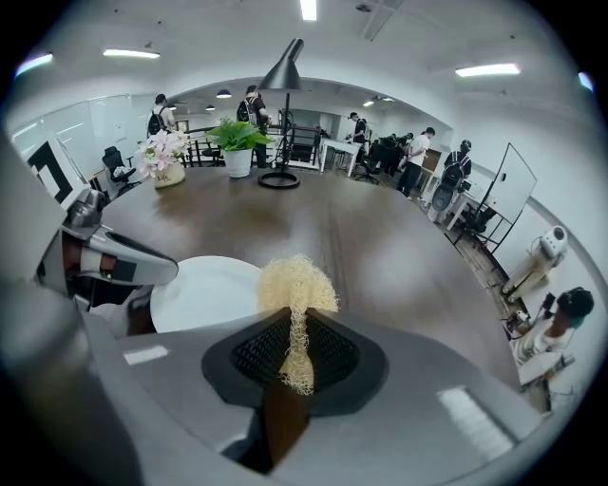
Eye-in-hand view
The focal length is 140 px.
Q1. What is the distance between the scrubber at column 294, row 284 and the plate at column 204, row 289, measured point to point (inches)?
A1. About 4.5 inches

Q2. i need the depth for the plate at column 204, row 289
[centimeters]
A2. About 14.4 centimeters

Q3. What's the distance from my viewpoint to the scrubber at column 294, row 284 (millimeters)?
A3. About 111 millimeters

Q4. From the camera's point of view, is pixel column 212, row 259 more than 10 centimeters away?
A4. Yes

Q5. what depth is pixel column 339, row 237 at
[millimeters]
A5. About 257 millimeters

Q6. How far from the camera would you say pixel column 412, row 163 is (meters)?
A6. About 2.389 meters

